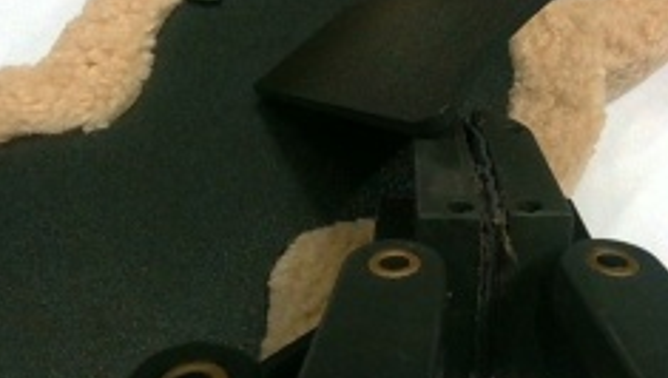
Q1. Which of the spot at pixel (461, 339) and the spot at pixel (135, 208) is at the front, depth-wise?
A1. Of the spot at pixel (461, 339) and the spot at pixel (135, 208), the one in front from the camera's view is the spot at pixel (461, 339).

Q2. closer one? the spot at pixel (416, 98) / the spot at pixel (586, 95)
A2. Of the spot at pixel (416, 98) and the spot at pixel (586, 95), the one in front from the camera's view is the spot at pixel (416, 98).

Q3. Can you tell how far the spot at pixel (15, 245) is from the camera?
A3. The depth at the spot at pixel (15, 245) is 5in.

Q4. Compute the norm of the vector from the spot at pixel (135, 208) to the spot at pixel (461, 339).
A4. Measured point to point, the spot at pixel (135, 208) and the spot at pixel (461, 339) are 3in apart.

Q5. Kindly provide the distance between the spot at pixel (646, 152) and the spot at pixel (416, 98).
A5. Between the spot at pixel (646, 152) and the spot at pixel (416, 98), the distance is 4in.

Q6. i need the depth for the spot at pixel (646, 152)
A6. From where the picture was taken, the spot at pixel (646, 152) is about 6in away.

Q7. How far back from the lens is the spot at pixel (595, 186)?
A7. From the viewpoint of this photo, the spot at pixel (595, 186) is 6in away.

